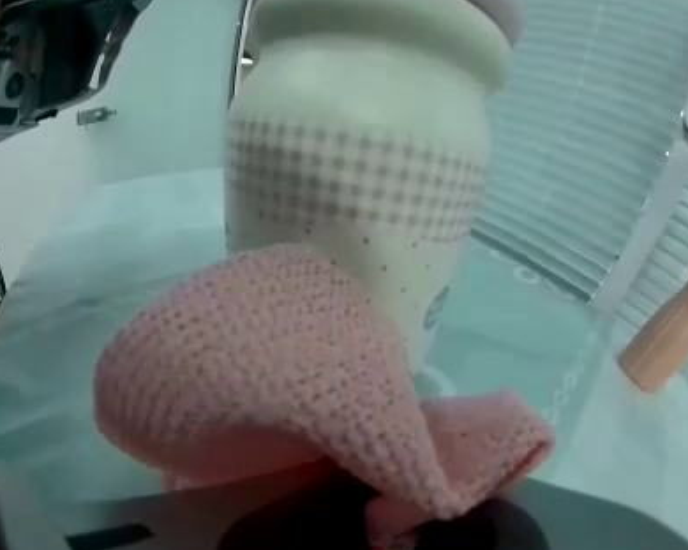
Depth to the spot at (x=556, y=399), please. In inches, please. Approx. 5.4 inches.
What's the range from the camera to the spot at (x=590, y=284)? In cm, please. Approx. 28.8 centimeters.
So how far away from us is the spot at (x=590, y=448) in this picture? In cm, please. Approx. 10.0 centimeters.
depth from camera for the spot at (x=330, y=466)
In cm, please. Approx. 7.5 centimeters.
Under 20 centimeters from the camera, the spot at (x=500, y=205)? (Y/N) N.
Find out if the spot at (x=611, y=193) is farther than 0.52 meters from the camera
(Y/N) N.
